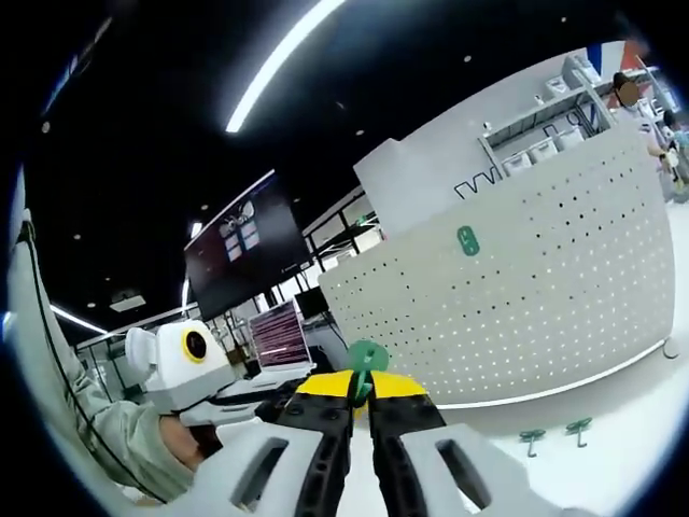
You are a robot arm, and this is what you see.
Prompt: From where this photo was taken, how far away is pixel 441,115? In cm, please. Format: JSON
Response: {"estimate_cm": 231}

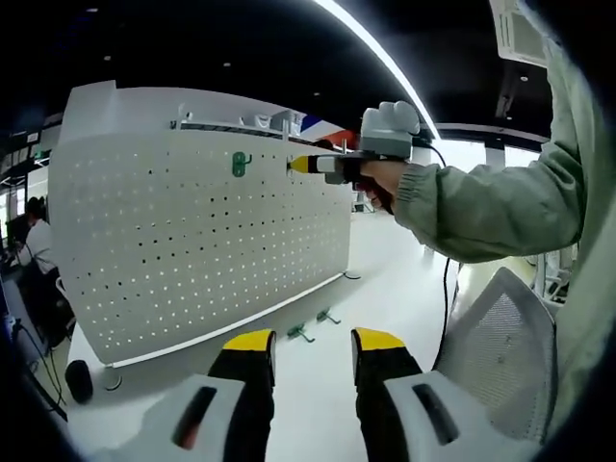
Prompt: From where this photo was taken, how far away is pixel 139,256? In cm, please. Format: JSON
Response: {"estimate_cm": 22}

